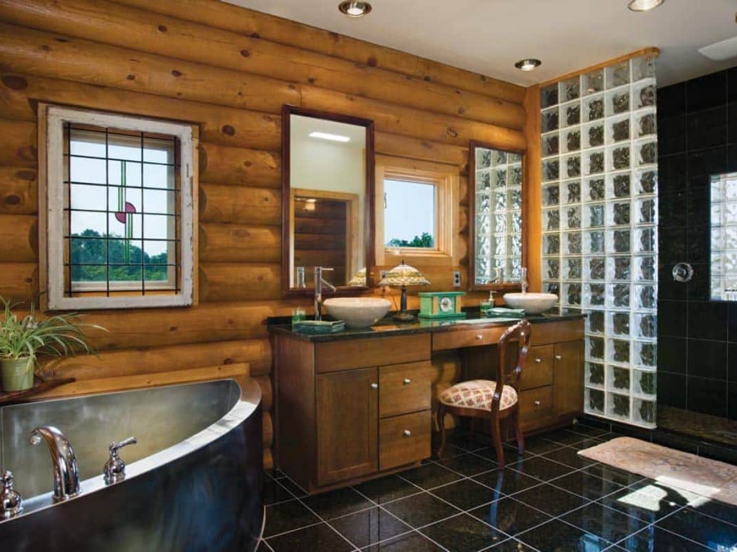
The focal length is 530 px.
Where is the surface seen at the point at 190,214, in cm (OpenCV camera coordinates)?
(-94, -33, 286)

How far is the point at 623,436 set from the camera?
11.8ft

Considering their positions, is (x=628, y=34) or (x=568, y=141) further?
(x=568, y=141)

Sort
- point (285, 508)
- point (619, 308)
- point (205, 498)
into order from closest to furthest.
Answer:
1. point (205, 498)
2. point (285, 508)
3. point (619, 308)

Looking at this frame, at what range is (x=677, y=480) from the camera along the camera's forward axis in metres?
2.84

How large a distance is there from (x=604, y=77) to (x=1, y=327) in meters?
3.94

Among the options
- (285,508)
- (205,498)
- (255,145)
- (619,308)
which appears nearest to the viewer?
(205,498)

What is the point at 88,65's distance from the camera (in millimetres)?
2606

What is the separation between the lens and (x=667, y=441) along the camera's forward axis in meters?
3.40

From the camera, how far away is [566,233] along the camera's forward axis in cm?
403

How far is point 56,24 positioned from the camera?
256cm

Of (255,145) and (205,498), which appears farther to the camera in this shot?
(255,145)

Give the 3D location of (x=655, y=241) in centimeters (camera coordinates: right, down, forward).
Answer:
(195, -24, 354)

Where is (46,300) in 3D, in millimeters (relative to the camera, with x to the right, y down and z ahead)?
(-1501, 114, 2525)

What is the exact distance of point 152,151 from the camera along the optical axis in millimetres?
2833

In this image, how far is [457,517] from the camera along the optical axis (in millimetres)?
2462

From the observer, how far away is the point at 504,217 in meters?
4.18

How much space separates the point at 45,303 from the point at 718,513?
3.32 metres

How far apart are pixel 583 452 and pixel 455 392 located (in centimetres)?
93

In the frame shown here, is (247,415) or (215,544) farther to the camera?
(247,415)

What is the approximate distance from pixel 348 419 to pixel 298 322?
0.61 meters

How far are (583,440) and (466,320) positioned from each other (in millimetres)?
1176

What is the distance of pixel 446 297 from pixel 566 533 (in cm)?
161
